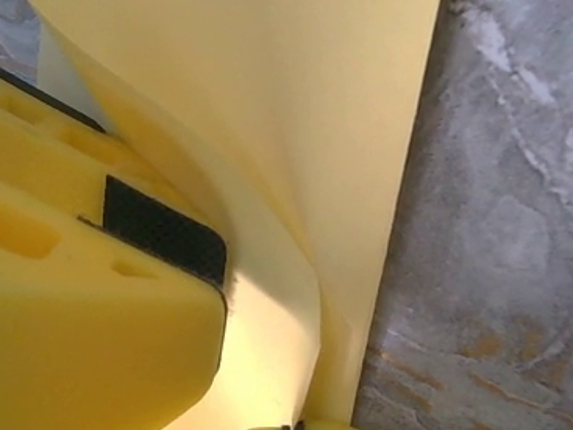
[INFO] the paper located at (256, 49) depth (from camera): 9.1 cm.
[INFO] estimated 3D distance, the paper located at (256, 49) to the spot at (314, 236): 2.9 cm.
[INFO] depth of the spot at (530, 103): 6.9 cm.
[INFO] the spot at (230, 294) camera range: 9.9 cm.
